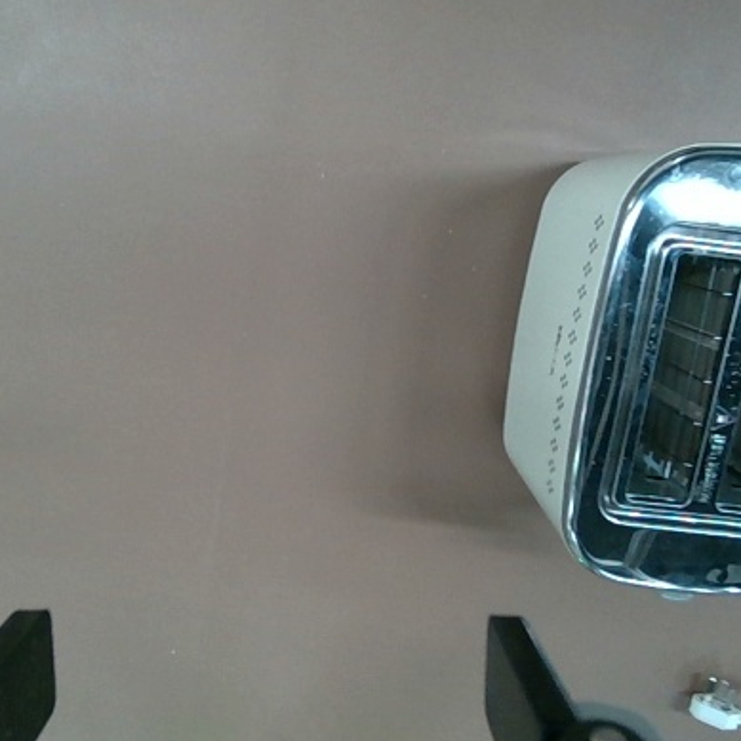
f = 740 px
1. how much the gripper must go left-right, up-down and front-back for touching the cream toaster at x=711, y=360?
[A] left: 0.230m, down: 0.032m, forward: 0.250m
[B] right: 0.230m, down: 0.032m, forward: 0.250m
[C] left: 0.230m, up: 0.032m, forward: 0.250m
[D] right: 0.230m, up: 0.032m, forward: 0.250m
[D] right: 0.230m, up: 0.032m, forward: 0.250m
